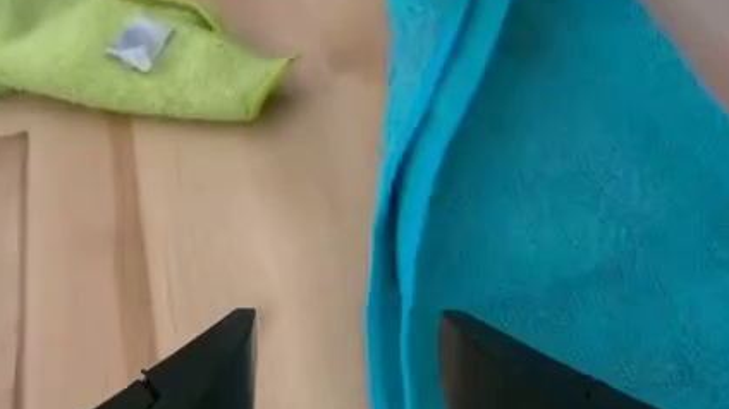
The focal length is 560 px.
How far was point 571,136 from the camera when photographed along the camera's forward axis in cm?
21.9

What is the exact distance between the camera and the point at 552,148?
0.707 feet

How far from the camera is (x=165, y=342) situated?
0.559ft

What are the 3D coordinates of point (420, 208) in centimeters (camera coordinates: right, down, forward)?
(1.8, 0.2, 18.9)

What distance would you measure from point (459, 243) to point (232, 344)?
120 millimetres

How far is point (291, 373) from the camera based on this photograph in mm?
167

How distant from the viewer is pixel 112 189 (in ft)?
0.663

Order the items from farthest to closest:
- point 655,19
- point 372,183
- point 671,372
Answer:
point 655,19, point 372,183, point 671,372

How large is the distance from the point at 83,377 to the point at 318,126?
0.125m

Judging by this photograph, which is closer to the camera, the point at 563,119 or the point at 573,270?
the point at 573,270

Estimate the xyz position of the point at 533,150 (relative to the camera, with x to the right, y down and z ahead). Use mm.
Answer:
(61, -20, 215)

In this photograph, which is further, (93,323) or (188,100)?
(188,100)

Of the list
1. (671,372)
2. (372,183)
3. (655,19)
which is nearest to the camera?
(671,372)

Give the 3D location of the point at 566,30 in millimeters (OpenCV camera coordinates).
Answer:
(84, -73, 250)

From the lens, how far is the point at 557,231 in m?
0.196

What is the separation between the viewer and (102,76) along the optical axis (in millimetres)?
217

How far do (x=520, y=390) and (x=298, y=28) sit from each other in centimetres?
21.4

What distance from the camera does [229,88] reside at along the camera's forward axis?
0.222m

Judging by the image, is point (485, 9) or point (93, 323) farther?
point (485, 9)

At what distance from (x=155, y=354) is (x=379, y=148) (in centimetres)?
11.1

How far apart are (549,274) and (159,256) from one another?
13.1cm

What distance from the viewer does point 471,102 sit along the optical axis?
0.739 feet

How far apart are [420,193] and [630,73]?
0.356 feet
